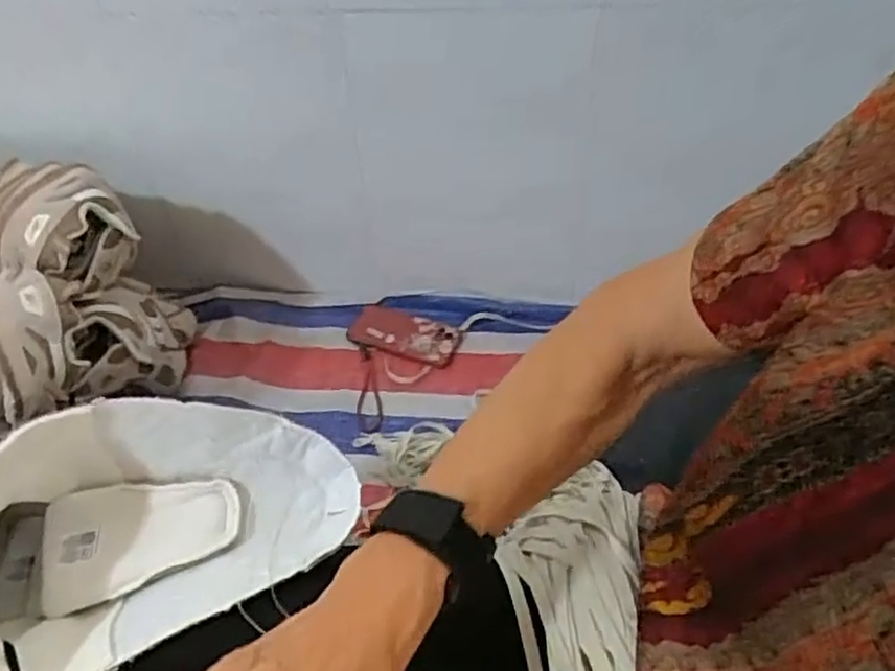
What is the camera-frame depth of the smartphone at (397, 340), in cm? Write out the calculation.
Edges: (354, 320), (457, 350)
Physical size across the line of sight ≈ 16.0 cm
Size in the image = sqrt((457 - 354)^2 + (350 - 320)^2) = 107 px
Focal length ≈ 720 px
Distance = focal length * physical size / size in the image = 720 * 16.0 / 107 = 107.7 cm
